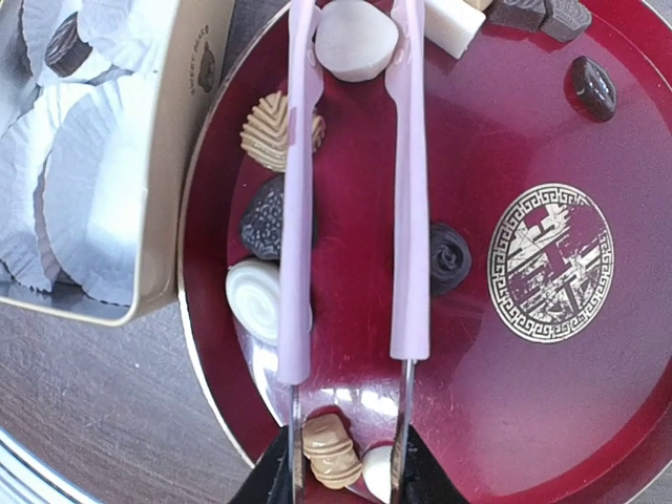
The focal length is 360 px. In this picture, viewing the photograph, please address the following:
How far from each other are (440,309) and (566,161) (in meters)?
0.089

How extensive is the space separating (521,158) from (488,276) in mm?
53

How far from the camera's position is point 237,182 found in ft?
0.446

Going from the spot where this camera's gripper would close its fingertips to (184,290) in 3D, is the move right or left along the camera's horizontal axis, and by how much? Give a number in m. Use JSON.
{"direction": "left", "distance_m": 0.056}

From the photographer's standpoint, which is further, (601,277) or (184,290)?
(601,277)

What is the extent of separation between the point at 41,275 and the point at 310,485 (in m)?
0.155

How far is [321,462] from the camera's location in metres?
0.128

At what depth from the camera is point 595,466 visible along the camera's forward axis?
14.2 centimetres

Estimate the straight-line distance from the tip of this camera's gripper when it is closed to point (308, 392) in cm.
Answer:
5.1

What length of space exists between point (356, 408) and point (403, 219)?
9.7cm

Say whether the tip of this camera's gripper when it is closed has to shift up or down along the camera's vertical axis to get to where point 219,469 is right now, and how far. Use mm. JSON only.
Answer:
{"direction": "down", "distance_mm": 55}

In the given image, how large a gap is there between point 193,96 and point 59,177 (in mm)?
67

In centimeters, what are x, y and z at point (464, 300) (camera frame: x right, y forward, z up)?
(5.0, 13.9, -2.1)

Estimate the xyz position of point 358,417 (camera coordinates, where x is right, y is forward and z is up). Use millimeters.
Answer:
(7, 141, -72)

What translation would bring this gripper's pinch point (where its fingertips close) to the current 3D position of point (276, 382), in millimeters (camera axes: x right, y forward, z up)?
(-29, 48, -1)

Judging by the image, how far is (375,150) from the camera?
0.136m

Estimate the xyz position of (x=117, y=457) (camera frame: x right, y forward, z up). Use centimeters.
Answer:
(-12.6, 14.9, -11.6)

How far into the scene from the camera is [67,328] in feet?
0.476

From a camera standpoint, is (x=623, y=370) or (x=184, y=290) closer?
(x=184, y=290)

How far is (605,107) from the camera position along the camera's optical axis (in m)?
0.125

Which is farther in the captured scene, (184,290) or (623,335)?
(623,335)

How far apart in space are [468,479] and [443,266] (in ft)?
0.375

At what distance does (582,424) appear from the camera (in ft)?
0.465

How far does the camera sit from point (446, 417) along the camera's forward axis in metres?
0.141

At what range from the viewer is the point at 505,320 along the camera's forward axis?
5.43 inches
